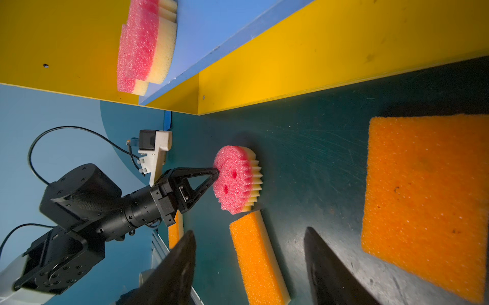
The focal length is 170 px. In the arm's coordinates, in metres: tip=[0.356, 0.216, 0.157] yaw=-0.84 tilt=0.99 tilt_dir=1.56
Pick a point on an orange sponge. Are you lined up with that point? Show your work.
Orange sponge: at (425, 229)
Where the gripper would land if lowered straight down: (342, 200)
Offset right in the picture ≈ 0.064 m
Offset up in the picture ≈ -0.009 m
Picture right, in the arm's axes = (cos(yaw), sin(yaw)) = (cos(-0.84), sin(-0.84)) = (0.667, -0.745)
Picture up, in the arm's axes = (-sin(yaw), cos(yaw)) = (0.745, 0.667)
Move = offset right × picture right + offset up × picture up = 0.064 × (0.667, -0.745) + (-0.009) × (0.745, 0.667) = (0.036, -0.054) m
New position = tip + move = (0.356, 0.216) + (0.036, -0.054) = (0.392, 0.162) m
Length of the move = √(0.036² + (-0.054)²) = 0.065 m
Lined up (within 0.02 m)? 0.065 ≥ 0.02, so no
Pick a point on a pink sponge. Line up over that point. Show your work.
Pink sponge: at (236, 185)
Where the gripper would land if lowered straight down: (342, 200)
Offset right in the picture ≈ -0.142 m
Offset up in the picture ≈ 0.006 m
Picture right, in the arm's axes = (cos(yaw), sin(yaw)) = (cos(-0.84), sin(-0.84)) = (0.667, -0.745)
Picture up, in the arm's axes = (-sin(yaw), cos(yaw)) = (0.745, 0.667)
Move = offset right × picture right + offset up × picture up = -0.142 × (0.667, -0.745) + 0.006 × (0.745, 0.667) = (-0.090, 0.110) m
New position = tip + move = (0.356, 0.216) + (-0.090, 0.110) = (0.266, 0.326) m
Length of the move = √((-0.090)² + 0.110²) = 0.142 m
Already lined up (within 0.02 m)? 0.142 ≥ 0.02, so no
